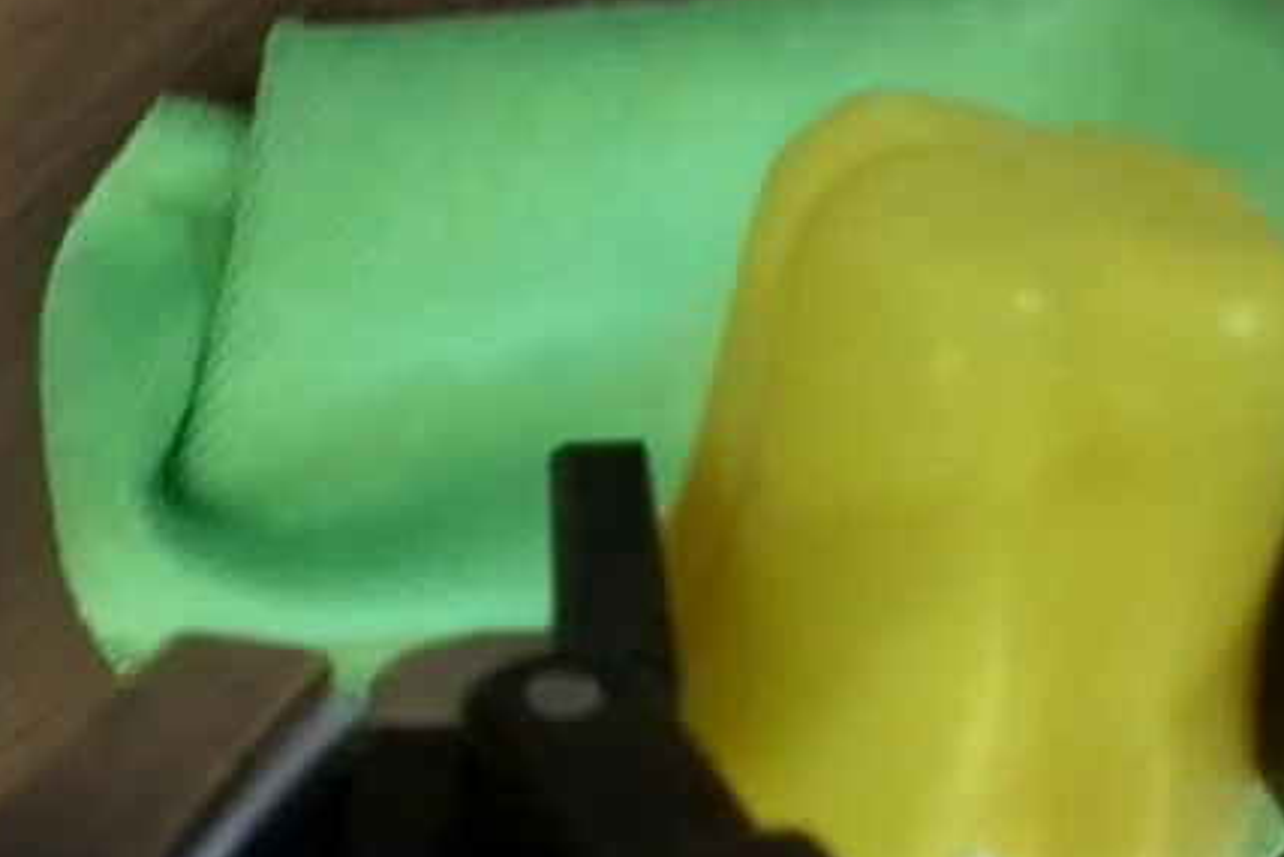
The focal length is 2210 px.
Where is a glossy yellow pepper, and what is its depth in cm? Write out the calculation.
Position in the image: (1014, 416)
Opposite edges: (684, 487), (1270, 588)
Span in pixels = sqrt((1270 - 684)**2 + (588 - 487)**2) = 595 px
True span ~ 4.2 cm
Distance from the camera = focal length * true span / span in pixels = 2210 * 4.2 / 595 = 15.6 cm
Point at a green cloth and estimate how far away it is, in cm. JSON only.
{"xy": [386, 287], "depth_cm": 27.6}
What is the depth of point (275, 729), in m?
0.119
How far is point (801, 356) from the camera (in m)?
0.152
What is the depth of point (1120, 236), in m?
0.148
